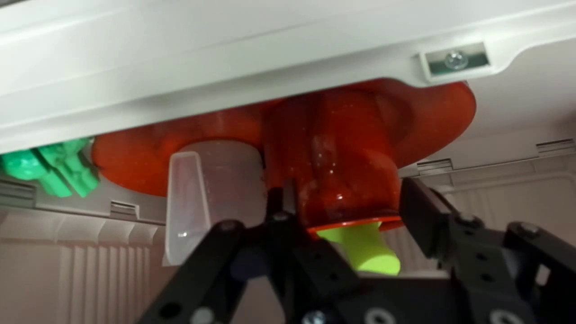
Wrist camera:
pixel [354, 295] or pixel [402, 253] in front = pixel [354, 295]
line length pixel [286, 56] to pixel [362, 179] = 7.9 centimetres
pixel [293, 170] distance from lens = 18.1 centimetres
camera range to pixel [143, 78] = 12.8 centimetres
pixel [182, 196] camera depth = 19.1 centimetres
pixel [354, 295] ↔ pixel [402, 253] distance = 30.4 centimetres
